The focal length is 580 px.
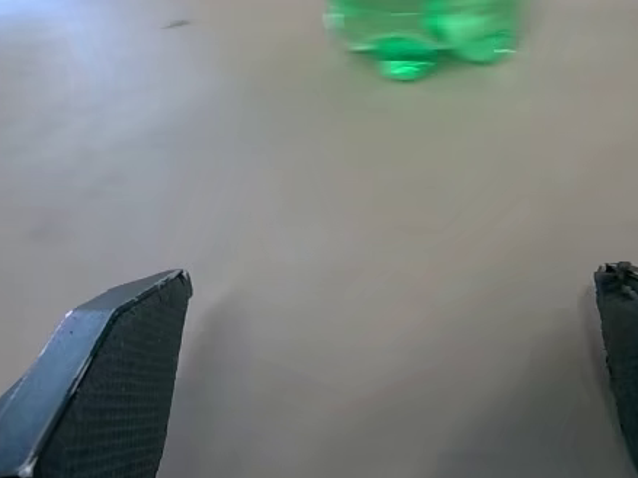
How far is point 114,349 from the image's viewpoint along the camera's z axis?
0.07m

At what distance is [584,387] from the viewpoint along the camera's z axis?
0.317ft

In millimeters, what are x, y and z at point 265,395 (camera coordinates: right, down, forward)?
(-9, 28, 103)

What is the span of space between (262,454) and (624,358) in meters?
0.06

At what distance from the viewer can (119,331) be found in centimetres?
7.5

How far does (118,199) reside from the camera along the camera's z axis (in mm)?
148

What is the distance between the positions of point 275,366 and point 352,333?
16 mm

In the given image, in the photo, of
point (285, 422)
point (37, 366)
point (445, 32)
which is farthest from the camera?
point (445, 32)

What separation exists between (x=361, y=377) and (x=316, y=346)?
1.1 cm

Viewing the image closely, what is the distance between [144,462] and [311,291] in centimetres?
5.0

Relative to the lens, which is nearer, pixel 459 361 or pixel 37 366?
pixel 37 366

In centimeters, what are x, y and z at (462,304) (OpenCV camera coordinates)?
(2.8, 1.3, 11.0)

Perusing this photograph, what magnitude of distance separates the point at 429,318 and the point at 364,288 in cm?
1.5

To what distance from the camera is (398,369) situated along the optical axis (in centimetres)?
10.5

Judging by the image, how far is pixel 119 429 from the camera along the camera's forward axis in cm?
7.2

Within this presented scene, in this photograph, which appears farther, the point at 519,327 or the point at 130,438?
the point at 519,327

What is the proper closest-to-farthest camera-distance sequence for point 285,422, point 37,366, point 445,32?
point 37,366
point 285,422
point 445,32

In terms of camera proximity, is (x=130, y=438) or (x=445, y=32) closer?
(x=130, y=438)

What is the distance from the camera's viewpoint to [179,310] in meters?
0.09

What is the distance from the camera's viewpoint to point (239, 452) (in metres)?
0.10

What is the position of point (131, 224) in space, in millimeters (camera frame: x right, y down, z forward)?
(-45, -4, 141)

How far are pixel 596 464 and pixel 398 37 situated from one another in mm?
115

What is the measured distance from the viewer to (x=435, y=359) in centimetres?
10.5
